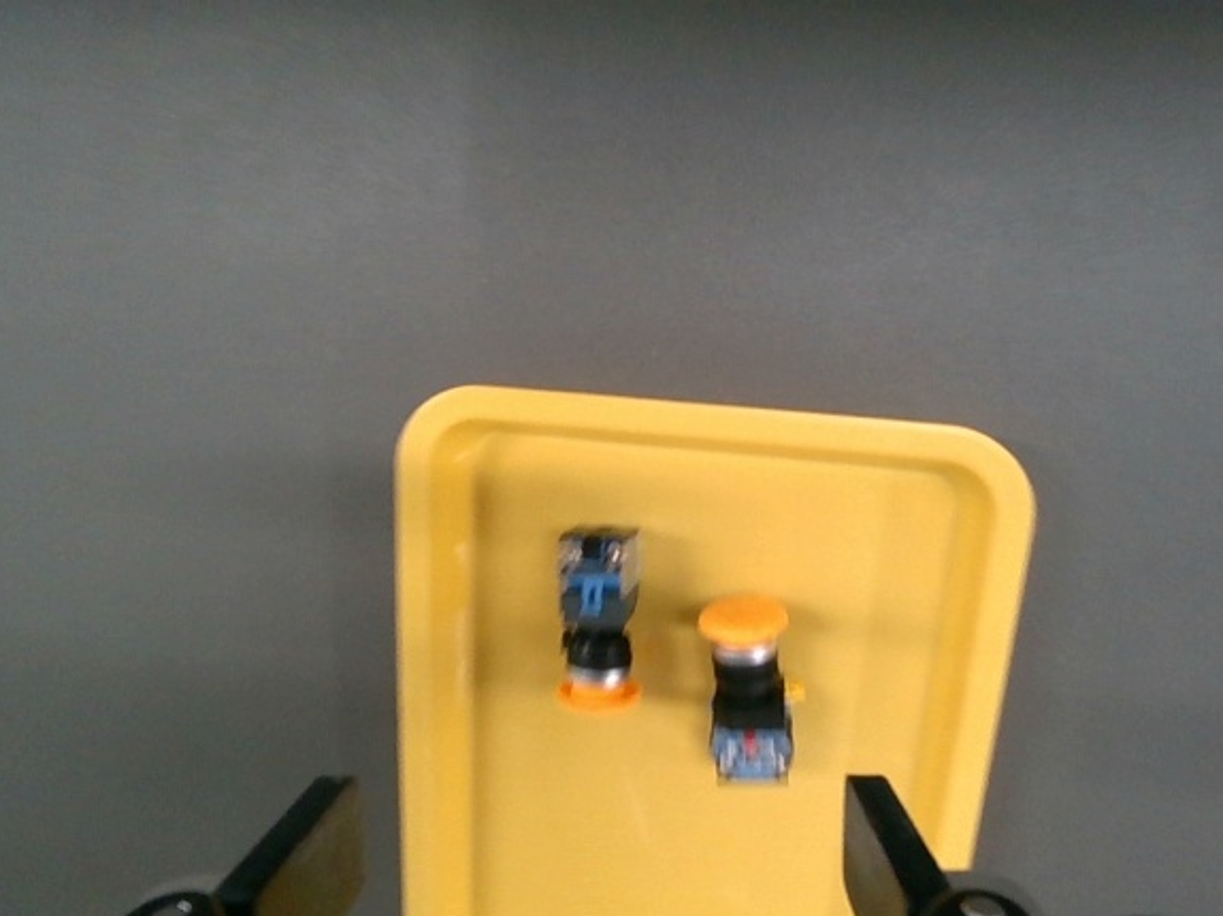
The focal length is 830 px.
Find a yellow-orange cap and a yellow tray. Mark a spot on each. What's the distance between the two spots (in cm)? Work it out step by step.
Yellow-orange cap: pixel (742, 623), depth ≈ 35.5 cm
Yellow tray: pixel (595, 882), depth ≈ 42.8 cm
Difference in the image plane ≈ 16.0 cm
Depth difference = 42.8 - 35.5 = 7.3 cm
Straight-line distance = √(difference in the image plane² + depth difference²) = √(16.0² + 7.3²) = 17.6 cm
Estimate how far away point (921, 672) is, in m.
0.37
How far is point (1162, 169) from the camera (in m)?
0.32
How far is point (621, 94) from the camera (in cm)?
34.3
